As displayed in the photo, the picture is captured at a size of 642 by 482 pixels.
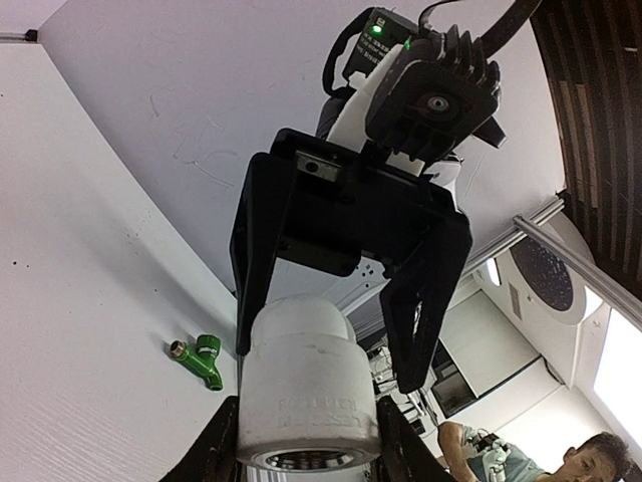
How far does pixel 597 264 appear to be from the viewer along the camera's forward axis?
221.6 centimetres

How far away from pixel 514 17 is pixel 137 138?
25.87 inches

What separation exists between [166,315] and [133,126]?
371 mm

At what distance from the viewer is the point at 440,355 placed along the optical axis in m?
5.360

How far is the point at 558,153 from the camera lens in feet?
2.543

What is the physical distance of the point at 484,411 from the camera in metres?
4.143

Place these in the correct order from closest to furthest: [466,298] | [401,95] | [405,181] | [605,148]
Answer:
[401,95], [405,181], [605,148], [466,298]

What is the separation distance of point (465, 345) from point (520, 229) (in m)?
5.141

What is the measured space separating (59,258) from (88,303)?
0.210 ft

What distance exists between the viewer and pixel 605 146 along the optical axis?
159.5 cm

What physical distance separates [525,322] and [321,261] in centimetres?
541.9

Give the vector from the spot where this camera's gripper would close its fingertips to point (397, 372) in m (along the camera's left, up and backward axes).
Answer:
(-0.038, -0.010, -0.050)

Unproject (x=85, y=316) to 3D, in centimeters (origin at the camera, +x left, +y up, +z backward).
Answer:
(25.8, -9.3, -32.2)

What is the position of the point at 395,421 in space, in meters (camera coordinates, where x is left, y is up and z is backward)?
(-0.021, -0.047, -0.076)

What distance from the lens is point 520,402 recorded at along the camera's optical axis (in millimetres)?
3892

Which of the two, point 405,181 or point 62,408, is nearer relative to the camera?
point 405,181

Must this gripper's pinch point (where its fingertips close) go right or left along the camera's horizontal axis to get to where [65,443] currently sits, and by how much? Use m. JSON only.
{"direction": "left", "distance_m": 0.218}

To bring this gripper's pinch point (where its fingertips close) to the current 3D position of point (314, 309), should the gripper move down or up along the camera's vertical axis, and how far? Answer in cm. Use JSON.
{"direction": "up", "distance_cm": 3.0}

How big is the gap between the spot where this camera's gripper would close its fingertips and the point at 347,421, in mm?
29

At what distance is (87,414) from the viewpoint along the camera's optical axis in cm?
25.0

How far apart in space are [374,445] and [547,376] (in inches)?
217.34

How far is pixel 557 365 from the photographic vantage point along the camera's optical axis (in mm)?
3746

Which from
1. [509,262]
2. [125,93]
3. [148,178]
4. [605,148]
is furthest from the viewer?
[509,262]

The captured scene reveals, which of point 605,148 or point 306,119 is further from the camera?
point 605,148

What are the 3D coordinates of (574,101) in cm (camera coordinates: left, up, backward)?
(-173.2, 87.9, -168.3)

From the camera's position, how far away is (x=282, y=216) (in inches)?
5.37

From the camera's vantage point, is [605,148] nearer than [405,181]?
No
